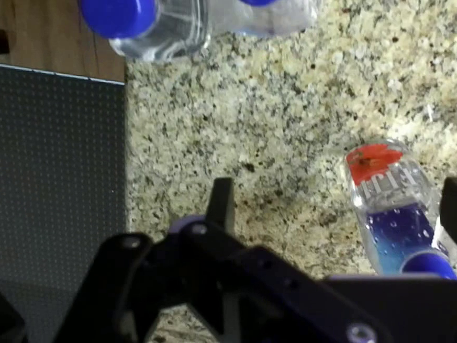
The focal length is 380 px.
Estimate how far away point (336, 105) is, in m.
0.365
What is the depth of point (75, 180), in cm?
140.8
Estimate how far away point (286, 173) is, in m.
0.396
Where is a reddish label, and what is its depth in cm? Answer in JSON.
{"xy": [371, 157], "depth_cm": 32.9}
